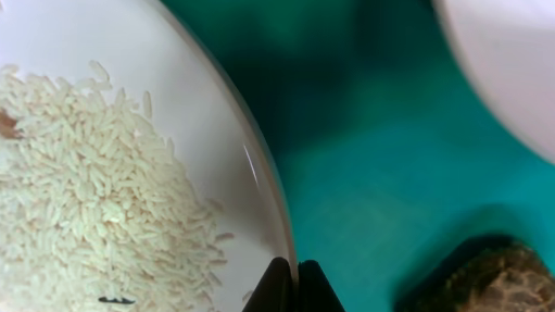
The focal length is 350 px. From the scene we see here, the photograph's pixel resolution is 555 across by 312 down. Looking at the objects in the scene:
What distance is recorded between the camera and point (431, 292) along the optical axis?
0.131m

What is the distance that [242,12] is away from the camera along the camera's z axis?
0.111 m

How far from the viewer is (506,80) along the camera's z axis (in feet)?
0.336

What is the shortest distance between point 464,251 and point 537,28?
0.262 feet

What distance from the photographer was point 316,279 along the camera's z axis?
0.259 feet

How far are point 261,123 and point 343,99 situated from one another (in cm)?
3.0

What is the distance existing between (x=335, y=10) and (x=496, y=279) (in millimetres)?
100

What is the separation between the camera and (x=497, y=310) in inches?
4.31

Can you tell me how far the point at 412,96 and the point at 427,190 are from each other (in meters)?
0.035

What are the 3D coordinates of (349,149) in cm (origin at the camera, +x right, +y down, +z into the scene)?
(2.5, -0.2, 12.2)

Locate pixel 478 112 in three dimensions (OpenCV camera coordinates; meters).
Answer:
(0.065, -0.014, 0.109)

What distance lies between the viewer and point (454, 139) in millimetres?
114

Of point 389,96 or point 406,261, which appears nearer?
point 389,96

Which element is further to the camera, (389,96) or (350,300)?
(350,300)

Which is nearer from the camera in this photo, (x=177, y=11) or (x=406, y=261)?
(x=177, y=11)

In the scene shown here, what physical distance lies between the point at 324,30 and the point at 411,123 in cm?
4.1

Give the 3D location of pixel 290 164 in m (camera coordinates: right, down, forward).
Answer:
(0.005, 0.003, 0.128)

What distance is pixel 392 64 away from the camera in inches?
4.28

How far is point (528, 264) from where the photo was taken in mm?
109

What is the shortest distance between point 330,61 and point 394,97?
0.024 metres

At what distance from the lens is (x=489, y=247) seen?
127mm
